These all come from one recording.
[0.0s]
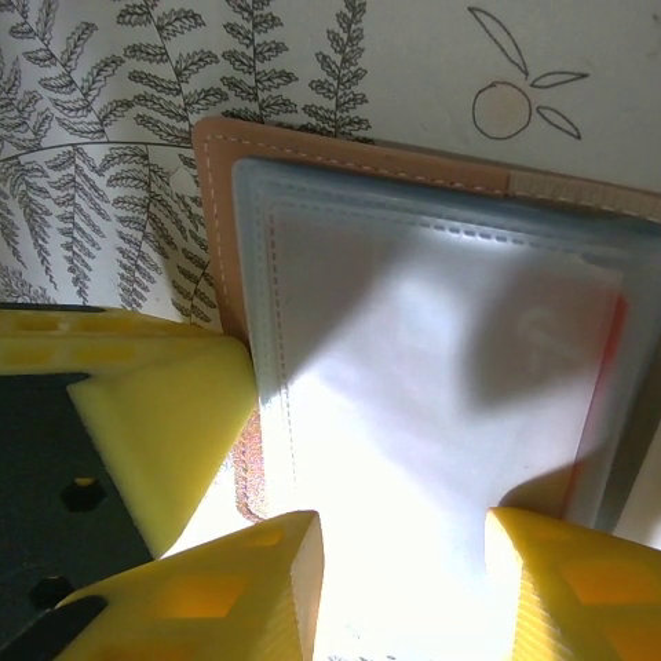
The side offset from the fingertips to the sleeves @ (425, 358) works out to 0.3 centimetres right.
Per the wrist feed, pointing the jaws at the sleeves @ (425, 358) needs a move up.
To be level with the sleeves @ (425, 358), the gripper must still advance 0.8 centimetres.
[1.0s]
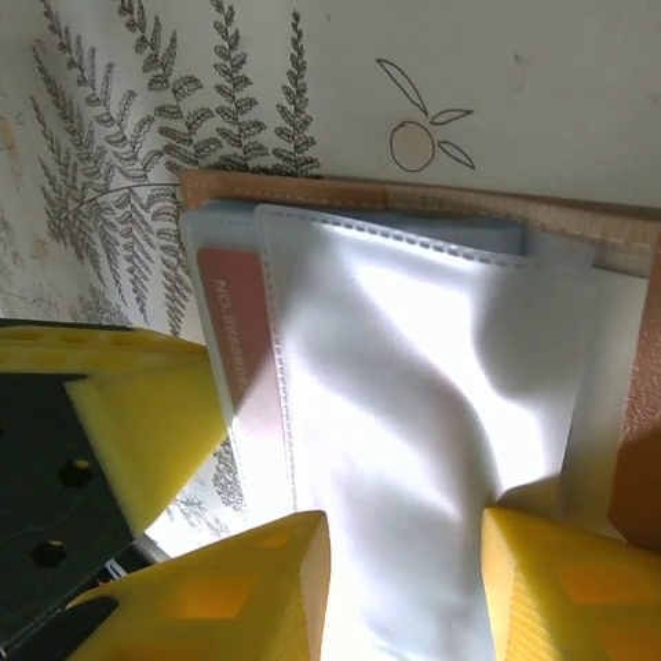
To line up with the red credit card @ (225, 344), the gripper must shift left.
